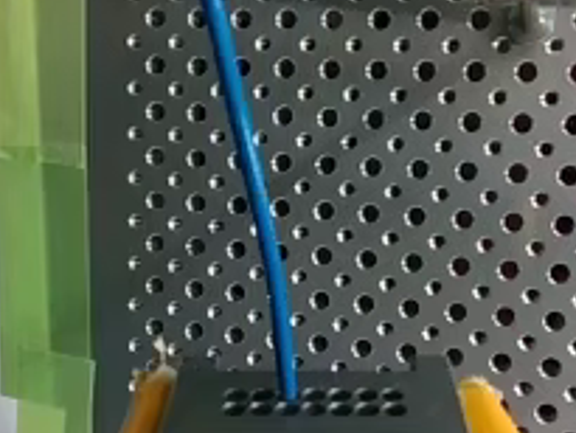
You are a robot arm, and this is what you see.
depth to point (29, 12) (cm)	39.9
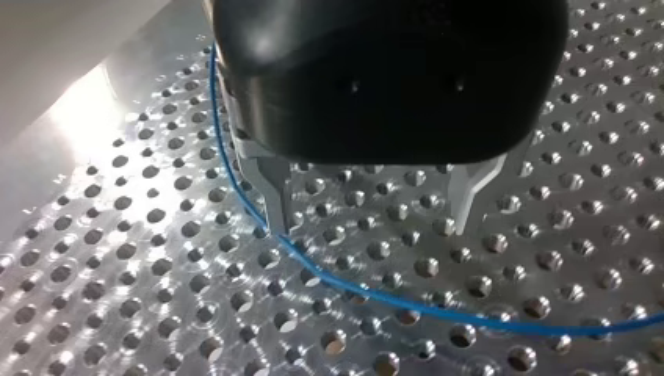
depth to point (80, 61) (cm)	29.8
